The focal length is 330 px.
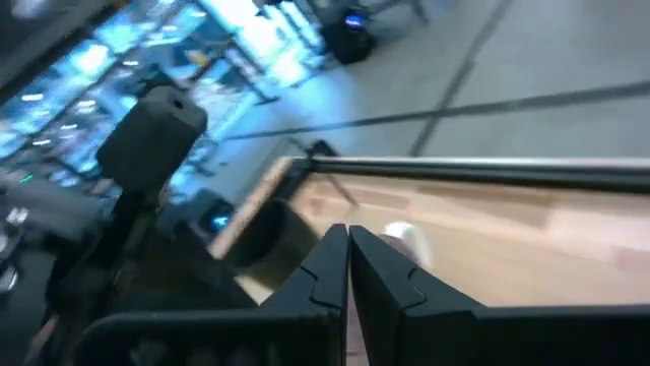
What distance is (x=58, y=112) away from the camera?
3.69 m

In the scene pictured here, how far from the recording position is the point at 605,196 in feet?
1.01

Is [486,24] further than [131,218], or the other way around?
[486,24]

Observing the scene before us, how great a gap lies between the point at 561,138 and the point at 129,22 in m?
4.54

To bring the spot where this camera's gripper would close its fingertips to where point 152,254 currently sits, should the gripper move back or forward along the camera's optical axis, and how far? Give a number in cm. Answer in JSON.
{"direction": "forward", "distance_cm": 5.9}

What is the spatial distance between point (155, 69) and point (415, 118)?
349.4cm

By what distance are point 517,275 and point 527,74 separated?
1.89 meters

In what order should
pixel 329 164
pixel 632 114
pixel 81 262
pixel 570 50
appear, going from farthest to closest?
1. pixel 570 50
2. pixel 632 114
3. pixel 329 164
4. pixel 81 262

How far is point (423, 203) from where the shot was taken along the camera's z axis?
0.45m

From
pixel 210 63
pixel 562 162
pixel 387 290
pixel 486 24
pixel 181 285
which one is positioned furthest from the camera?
pixel 210 63

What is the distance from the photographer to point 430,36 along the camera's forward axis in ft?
9.59

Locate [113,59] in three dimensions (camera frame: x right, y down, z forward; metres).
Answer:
(-2.498, -1.450, 3.905)

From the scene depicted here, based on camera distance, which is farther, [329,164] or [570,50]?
[570,50]

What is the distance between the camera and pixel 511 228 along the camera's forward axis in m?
0.34

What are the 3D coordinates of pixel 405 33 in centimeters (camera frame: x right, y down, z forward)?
(82.8, -149.9, 333.8)

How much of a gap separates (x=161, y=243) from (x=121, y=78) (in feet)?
15.31

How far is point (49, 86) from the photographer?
362.0 cm

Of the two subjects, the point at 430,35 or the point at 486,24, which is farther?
the point at 430,35

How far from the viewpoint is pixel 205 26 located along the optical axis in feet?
14.43

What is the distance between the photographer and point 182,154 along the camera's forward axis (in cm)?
15.1

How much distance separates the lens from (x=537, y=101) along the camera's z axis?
1.63 m

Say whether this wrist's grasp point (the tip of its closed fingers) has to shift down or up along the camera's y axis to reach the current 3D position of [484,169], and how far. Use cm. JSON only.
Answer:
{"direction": "up", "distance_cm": 3.4}

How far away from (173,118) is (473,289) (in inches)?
12.07

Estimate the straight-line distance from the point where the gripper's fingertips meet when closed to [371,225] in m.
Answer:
0.38

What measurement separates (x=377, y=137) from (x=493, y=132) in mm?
888

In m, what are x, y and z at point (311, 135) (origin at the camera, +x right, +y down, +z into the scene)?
(-0.117, -0.434, 3.144)

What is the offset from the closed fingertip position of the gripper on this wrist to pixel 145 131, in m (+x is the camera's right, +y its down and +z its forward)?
(-0.089, -0.040, 0.036)
